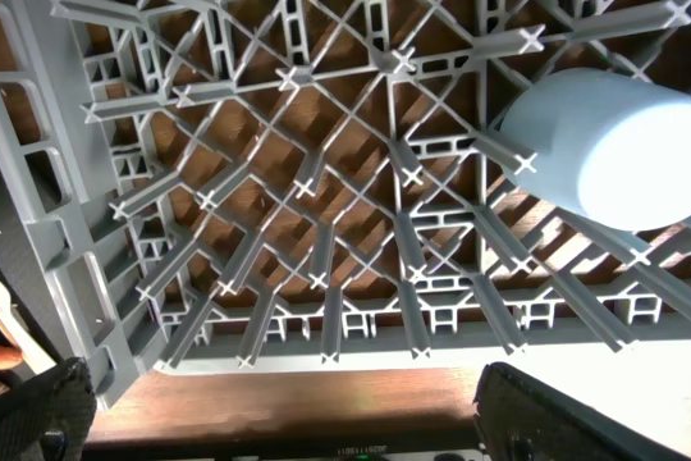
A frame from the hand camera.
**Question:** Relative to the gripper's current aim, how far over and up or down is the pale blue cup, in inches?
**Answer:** 5.2 in right / 1.3 in up.

